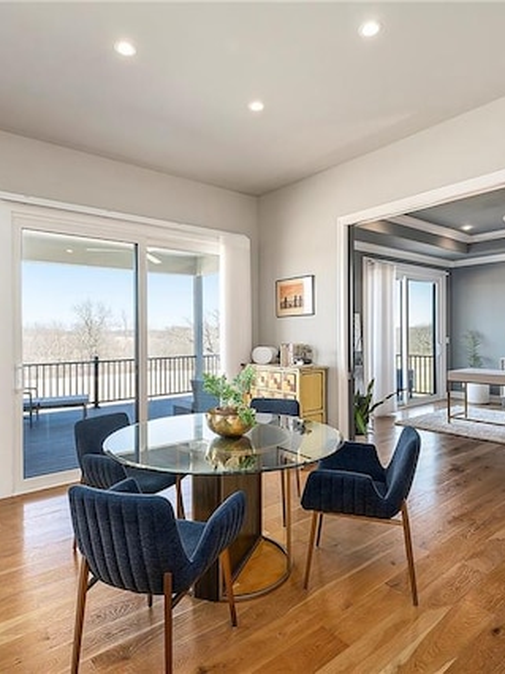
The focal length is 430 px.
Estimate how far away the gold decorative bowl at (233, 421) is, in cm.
238.9
